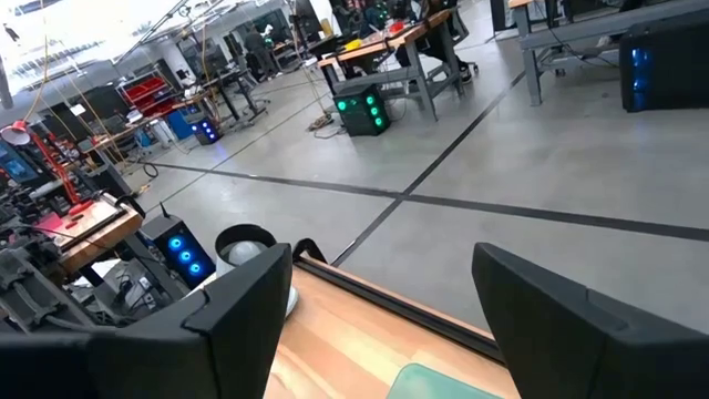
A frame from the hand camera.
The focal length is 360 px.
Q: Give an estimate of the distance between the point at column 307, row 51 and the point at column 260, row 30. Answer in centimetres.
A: 249.7 cm
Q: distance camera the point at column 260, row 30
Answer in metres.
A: 5.857 m
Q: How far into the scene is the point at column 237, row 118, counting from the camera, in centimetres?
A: 619.0 cm
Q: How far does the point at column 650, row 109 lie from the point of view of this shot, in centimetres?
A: 230.7 cm
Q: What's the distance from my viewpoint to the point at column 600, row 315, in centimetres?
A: 6.3 cm
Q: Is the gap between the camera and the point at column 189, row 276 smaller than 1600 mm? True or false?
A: false
